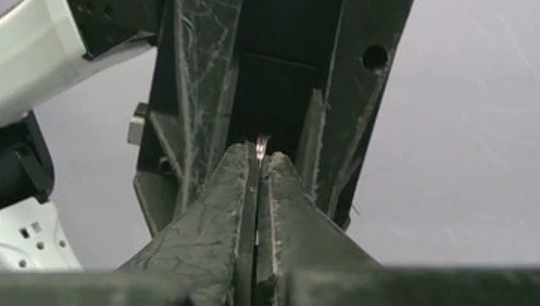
> please estimate depth for the spot at (23, 303)
(A) 2.2 in
(B) 3.7 in
(C) 1.4 in
C
> what is distance of the spot at (467, 255) to the camera
(A) 29.1 in
(B) 53.8 in
(C) 15.8 in
A
> Say whether the spot at (15, 199) sits closer to the lens than the spot at (476, 41) does.
(A) Yes
(B) No
A
> I want the one farther from the camera, the spot at (63, 158) or the spot at (218, 30).
(A) the spot at (218, 30)
(B) the spot at (63, 158)
B
> Has the spot at (176, 230) got more than 9 in of space between it and the camera?
(A) No
(B) Yes
A
> how far is it the spot at (23, 303) to the spot at (467, 255)
(A) 43.6 in
(B) 20.0 in
(C) 13.6 in
(D) 29.6 in
D
> Using depth, how far is the spot at (63, 158) from the spot at (176, 230)?
(A) 8.7 in
(B) 45.6 in
(C) 26.3 in
(D) 15.1 in
C
